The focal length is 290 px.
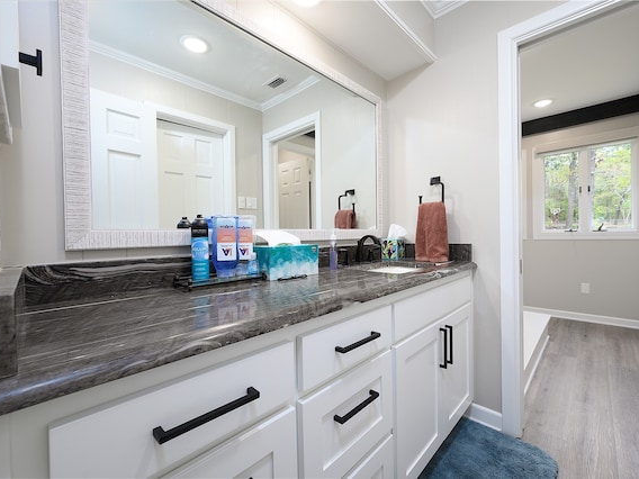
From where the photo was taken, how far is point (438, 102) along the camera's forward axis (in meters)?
1.75

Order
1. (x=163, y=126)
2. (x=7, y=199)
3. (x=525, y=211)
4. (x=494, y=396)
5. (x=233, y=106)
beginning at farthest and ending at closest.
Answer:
(x=525, y=211), (x=494, y=396), (x=233, y=106), (x=163, y=126), (x=7, y=199)

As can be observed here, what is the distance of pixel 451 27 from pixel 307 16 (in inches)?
34.9

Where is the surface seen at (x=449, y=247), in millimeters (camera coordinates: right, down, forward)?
(773, 51, 1693)

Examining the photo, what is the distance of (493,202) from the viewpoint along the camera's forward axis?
1529 millimetres

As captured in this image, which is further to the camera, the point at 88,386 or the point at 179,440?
the point at 179,440

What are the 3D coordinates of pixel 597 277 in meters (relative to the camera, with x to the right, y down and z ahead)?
(3.10, 0.42, 3.09)

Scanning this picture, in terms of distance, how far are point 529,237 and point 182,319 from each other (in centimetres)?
414

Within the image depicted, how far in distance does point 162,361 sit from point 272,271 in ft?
2.24

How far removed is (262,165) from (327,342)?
899 mm

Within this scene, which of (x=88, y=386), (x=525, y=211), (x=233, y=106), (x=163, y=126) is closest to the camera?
(x=88, y=386)

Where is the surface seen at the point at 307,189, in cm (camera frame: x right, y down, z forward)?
(-6, -27, 159)

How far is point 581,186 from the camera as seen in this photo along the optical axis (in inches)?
126

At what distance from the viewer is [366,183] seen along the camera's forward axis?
1889mm

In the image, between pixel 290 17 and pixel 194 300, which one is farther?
pixel 290 17

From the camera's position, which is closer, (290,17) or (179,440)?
(179,440)

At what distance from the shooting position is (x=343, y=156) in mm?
1793

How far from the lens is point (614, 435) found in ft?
4.64

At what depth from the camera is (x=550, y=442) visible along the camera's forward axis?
1396 millimetres

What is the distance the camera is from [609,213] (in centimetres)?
306

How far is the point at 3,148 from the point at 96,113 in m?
0.24

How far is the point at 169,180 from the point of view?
108cm

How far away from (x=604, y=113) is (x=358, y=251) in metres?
3.31
